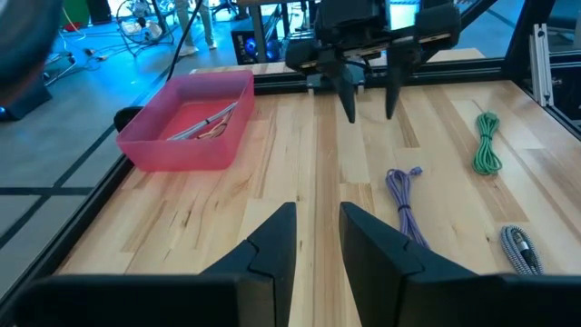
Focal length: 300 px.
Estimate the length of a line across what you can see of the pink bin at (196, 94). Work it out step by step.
Physical span ~ 21.0 cm
Edges: (128, 124), (248, 119)
Span in pixels = sqrt((248 - 128)**2 + (124 - 119)**2) = 120 px
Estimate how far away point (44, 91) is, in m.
2.983
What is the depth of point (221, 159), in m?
0.473
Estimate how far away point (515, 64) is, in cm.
57.8
